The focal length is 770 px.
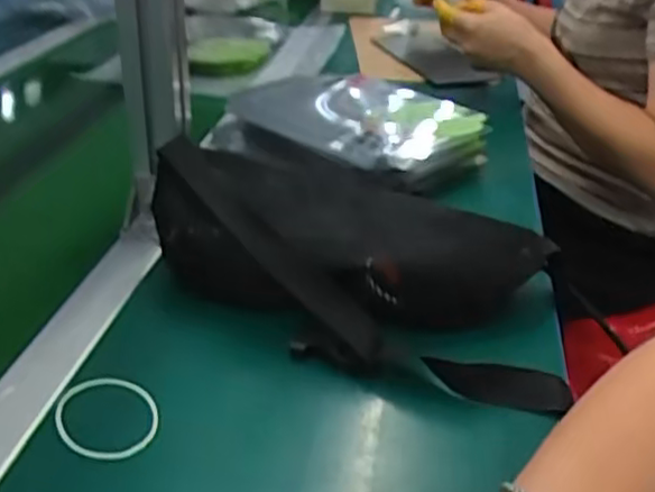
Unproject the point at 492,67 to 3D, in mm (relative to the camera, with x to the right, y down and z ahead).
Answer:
(194, -209, 893)

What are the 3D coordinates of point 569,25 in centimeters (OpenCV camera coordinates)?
(29.6, -27.0, 92.7)

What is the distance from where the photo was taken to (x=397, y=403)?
1.517 feet

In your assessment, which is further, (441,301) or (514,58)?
(514,58)

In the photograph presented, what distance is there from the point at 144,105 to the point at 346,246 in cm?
17.8

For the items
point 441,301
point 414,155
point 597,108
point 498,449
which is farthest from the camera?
point 597,108

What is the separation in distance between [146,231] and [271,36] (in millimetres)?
517

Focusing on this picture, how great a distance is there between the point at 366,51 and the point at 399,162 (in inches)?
17.37

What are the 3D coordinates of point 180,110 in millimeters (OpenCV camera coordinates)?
(-106, -97, 555)

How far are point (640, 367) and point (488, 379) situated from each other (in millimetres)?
93

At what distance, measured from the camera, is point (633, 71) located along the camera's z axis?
875 mm

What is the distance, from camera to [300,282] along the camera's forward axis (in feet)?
1.58

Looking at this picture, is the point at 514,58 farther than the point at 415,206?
Yes

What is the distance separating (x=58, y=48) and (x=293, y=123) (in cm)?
45.7

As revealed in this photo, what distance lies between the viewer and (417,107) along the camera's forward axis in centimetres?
76.4

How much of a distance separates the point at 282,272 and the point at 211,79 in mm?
495

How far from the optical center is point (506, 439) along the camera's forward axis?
43.5 centimetres

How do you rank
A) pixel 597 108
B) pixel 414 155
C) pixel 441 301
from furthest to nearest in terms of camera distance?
pixel 597 108, pixel 414 155, pixel 441 301

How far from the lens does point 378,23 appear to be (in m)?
1.06

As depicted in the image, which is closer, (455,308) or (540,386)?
(540,386)

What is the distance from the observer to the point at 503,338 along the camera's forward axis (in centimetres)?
52.1

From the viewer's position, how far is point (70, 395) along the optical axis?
1.443 feet

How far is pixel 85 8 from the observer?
968 millimetres
